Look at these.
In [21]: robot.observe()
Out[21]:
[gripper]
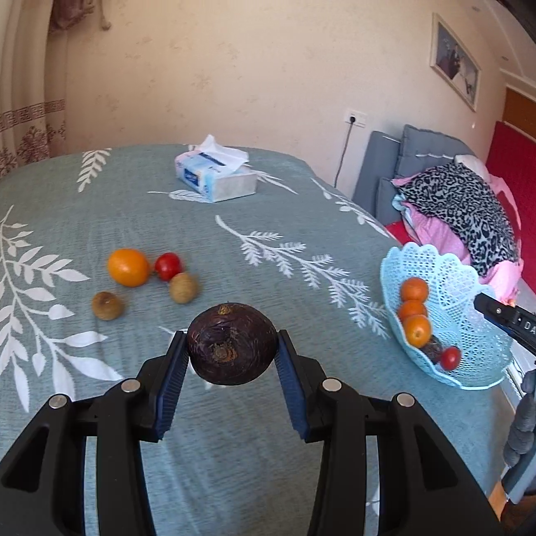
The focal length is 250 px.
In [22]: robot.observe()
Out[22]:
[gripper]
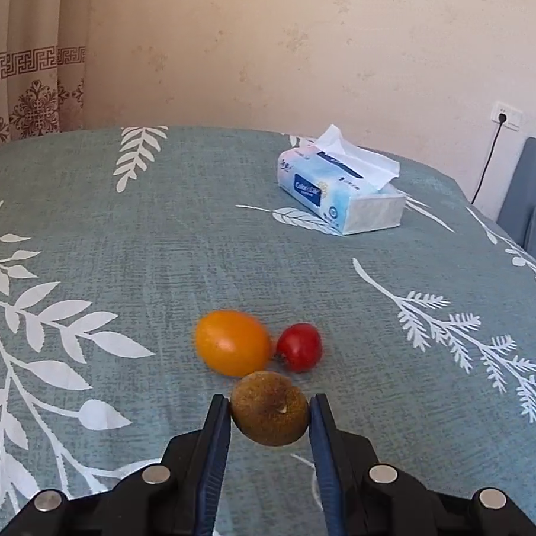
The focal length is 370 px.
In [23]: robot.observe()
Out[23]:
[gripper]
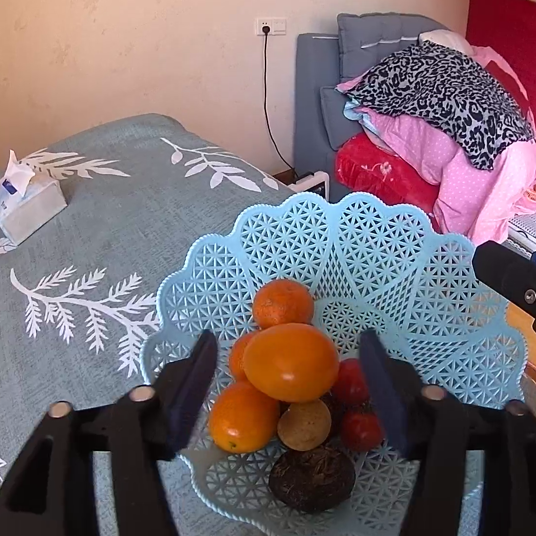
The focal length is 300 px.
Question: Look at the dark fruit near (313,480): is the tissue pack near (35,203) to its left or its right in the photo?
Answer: left

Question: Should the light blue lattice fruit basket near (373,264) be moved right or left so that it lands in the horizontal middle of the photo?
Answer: left

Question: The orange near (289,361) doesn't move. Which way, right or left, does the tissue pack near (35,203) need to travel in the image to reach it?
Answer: right

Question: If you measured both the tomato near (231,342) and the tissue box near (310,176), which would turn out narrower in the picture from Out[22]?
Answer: tomato

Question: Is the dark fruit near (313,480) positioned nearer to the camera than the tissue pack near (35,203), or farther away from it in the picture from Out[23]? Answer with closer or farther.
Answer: closer

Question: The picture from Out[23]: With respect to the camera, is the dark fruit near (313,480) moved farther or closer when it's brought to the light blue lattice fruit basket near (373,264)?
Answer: farther

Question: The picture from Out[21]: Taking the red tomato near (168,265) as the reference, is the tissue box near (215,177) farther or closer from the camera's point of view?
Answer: farther

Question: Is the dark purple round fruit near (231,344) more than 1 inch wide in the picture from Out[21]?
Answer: Yes.

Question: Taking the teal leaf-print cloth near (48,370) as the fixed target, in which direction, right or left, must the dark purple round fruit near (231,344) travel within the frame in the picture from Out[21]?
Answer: left

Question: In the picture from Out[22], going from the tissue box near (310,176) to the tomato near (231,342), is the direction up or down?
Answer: down

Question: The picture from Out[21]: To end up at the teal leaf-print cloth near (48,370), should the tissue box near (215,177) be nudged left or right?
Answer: left

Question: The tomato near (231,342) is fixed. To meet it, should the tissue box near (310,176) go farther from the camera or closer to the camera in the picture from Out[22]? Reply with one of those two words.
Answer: closer

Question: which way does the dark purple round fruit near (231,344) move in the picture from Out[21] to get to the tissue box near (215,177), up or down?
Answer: up

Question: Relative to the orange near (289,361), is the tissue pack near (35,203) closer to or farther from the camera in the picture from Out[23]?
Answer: farther

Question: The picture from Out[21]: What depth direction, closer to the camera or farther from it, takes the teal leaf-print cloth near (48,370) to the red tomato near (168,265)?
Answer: farther

